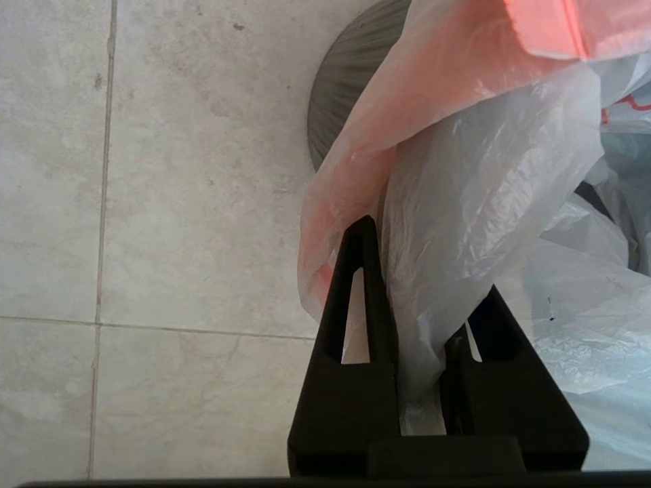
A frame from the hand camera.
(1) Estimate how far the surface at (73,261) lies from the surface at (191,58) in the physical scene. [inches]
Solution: roughly 7.0 inches
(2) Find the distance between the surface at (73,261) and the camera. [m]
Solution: The depth is 0.355 meters.
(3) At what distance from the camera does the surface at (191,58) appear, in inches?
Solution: Around 12.3 inches.
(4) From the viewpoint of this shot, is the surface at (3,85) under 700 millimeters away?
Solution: yes
